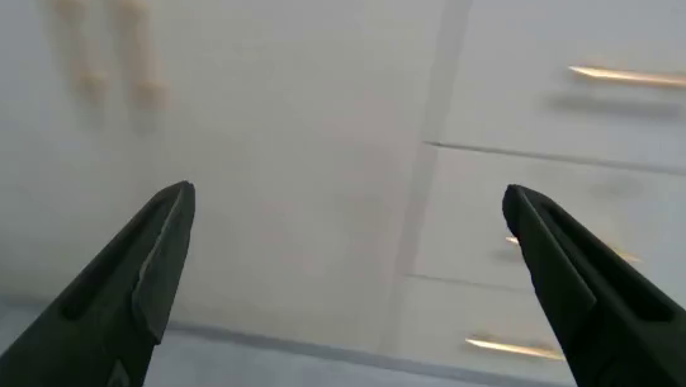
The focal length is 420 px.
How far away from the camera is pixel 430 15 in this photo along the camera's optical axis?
45.9cm

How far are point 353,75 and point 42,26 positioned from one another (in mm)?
375

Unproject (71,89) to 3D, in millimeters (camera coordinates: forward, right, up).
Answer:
(536, -357, 137)

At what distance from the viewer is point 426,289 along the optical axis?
0.74 meters

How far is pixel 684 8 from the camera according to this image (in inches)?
17.36

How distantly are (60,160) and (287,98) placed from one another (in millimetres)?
364

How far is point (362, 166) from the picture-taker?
0.59 meters

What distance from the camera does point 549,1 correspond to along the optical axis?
0.44 meters

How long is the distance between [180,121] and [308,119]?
6.89 inches

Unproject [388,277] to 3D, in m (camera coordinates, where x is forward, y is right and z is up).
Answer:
(0.726, 0.078, -0.145)

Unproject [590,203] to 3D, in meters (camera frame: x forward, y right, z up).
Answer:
(0.586, 0.335, -0.014)

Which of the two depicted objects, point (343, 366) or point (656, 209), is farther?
point (343, 366)

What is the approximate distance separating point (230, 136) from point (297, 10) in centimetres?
19.4

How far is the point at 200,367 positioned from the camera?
2.650 feet

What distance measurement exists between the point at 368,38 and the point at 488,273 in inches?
16.93

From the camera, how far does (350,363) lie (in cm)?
83.3

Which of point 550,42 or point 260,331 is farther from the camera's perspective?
point 260,331

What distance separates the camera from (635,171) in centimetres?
55.1

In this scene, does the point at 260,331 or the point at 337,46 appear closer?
the point at 337,46

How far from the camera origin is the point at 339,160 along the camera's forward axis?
59.0 cm

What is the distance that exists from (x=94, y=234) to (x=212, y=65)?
38.7 cm
